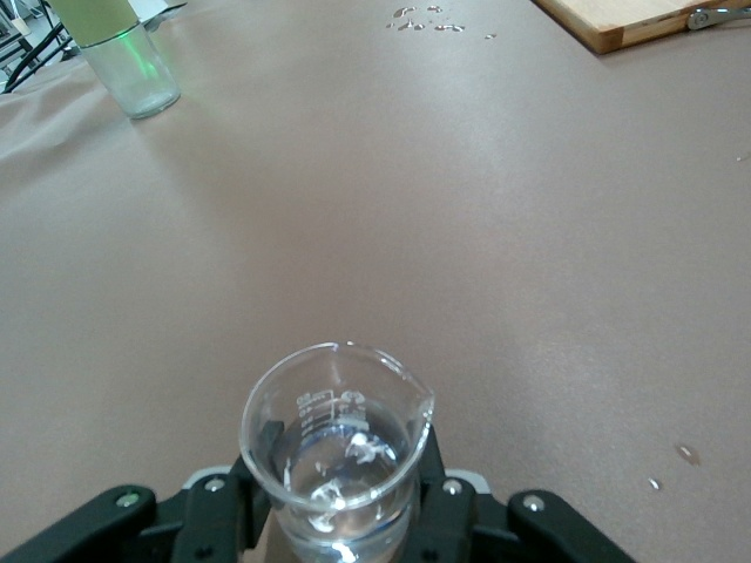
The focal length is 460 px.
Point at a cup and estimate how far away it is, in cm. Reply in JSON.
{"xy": [337, 416], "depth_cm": 17.4}
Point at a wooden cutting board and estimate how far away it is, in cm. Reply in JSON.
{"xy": [608, 26], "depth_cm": 33.0}
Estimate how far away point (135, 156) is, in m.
0.450
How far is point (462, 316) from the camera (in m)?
0.205
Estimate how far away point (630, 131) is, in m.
0.265
